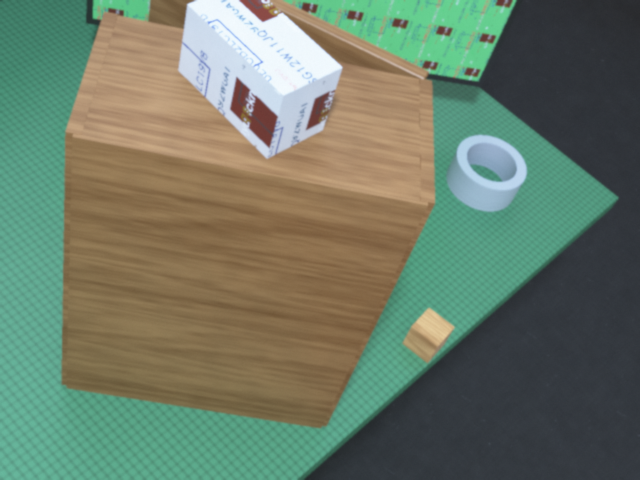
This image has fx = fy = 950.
camera distance: the surface at (581, 451) less than the surface at (184, 228)? Return a boolean. False
Which of the box @ (258, 71) and the block @ (428, 335) is at the greater distance from the camera? The block is further.
Does the surface at (594, 404) appear deeper in the image than the surface at (140, 105)? Return a boolean. True
What depth would a depth sensor at the camera report for the surface at (496, 203)? It's roughly 135.9 cm from the lens.
Please report the distance between the lens and the surface at (53, 318). 110.9 cm.
Please estimate how far the block @ (428, 335) lies from the box @ (258, 71). Close to 52.8 cm.
How far does the surface at (101, 363) lie from the point of view of this shot? Maybe 101.3 cm.
Give an estimate of the distance between the surface at (140, 105) and the surface at (581, 451). That's roughly 137.9 cm.
